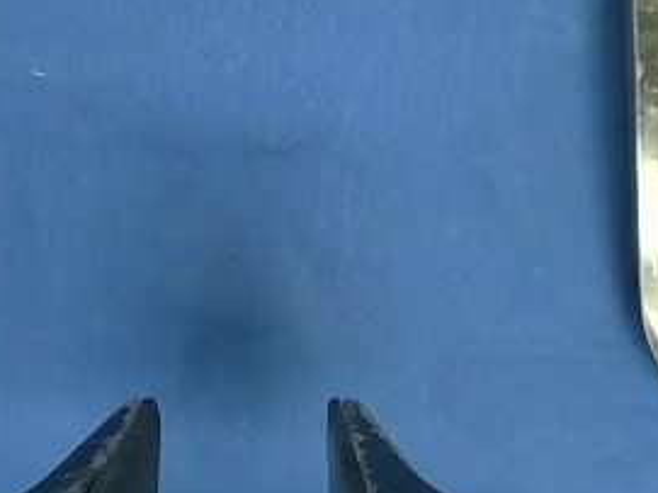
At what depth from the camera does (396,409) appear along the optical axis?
0.18 meters

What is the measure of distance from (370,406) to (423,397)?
0.035 ft

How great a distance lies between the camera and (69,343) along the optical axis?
174mm

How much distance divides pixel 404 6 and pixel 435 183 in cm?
3.1

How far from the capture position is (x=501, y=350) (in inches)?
7.18

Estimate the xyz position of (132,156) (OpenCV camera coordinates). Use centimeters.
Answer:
(-3.4, -1.5, 16.3)

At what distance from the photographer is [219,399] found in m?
0.18

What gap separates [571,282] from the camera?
178 millimetres

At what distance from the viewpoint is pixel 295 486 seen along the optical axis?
0.623 feet

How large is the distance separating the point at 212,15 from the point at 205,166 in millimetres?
26

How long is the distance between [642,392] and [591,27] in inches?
2.86

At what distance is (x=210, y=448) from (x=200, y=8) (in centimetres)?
8.4

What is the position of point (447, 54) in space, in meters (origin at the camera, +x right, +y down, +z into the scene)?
(0.020, -0.032, 0.161)

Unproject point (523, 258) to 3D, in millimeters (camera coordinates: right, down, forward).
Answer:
(36, 2, 176)

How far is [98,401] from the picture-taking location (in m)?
0.18

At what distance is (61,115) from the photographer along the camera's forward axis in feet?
0.52

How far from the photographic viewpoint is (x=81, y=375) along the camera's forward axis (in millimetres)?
177

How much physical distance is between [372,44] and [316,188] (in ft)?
0.09
